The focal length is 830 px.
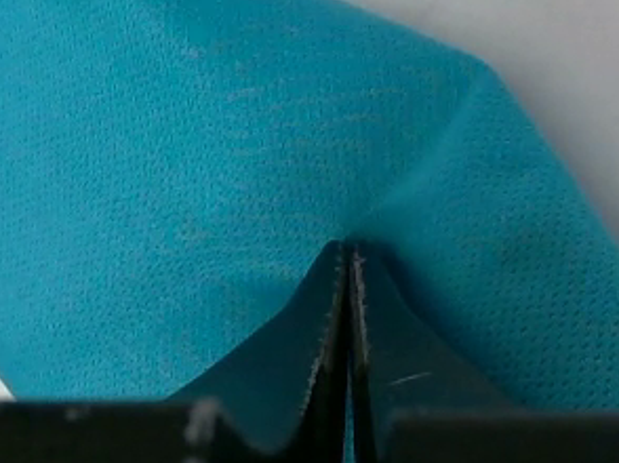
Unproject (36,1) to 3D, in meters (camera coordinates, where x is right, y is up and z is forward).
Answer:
(-0.056, 0.048, 0.169)

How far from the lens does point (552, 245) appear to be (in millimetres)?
129

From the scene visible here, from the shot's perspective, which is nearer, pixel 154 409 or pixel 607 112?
pixel 154 409

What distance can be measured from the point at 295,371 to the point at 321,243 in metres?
0.061

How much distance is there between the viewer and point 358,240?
0.482ft

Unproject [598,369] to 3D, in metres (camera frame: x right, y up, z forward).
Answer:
(0.043, -0.021, 0.123)

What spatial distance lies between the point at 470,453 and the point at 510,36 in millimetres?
143

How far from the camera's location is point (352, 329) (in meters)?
0.109

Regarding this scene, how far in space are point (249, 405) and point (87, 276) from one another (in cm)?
9.8

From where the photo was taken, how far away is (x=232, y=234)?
156 millimetres

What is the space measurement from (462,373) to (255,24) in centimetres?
8.5

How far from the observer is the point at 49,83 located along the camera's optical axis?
0.171 m

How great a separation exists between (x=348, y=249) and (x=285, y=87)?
0.032 metres

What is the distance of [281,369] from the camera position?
0.299 feet

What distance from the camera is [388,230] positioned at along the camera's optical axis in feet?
0.472

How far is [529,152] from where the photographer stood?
0.137m

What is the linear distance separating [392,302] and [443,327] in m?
0.023

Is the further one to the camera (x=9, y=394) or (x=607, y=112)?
(x=9, y=394)

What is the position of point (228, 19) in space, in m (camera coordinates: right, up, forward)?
(-0.015, 0.039, 0.151)

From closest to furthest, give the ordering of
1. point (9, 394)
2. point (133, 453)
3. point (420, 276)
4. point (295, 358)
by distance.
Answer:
point (133, 453), point (295, 358), point (420, 276), point (9, 394)

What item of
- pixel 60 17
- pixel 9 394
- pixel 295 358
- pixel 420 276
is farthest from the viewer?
pixel 9 394

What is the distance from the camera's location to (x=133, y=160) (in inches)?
6.44
